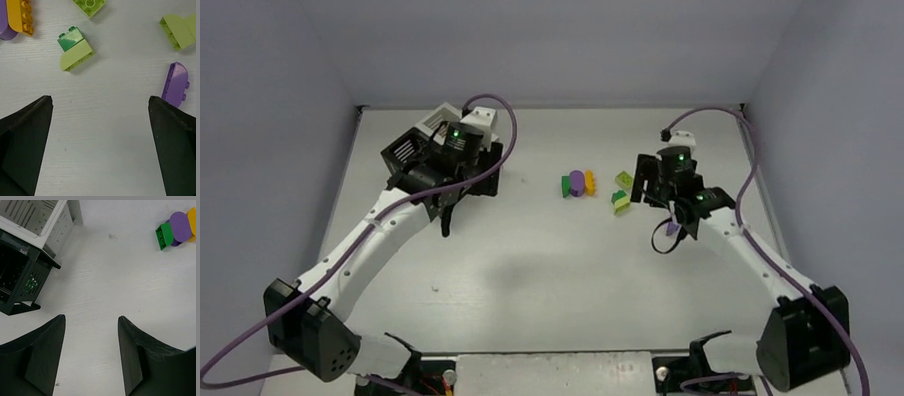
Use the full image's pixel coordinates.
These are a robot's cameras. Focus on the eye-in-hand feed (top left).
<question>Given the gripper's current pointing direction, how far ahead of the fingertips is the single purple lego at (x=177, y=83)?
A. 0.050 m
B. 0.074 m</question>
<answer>B</answer>
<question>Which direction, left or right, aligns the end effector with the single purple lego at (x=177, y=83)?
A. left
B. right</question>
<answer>B</answer>
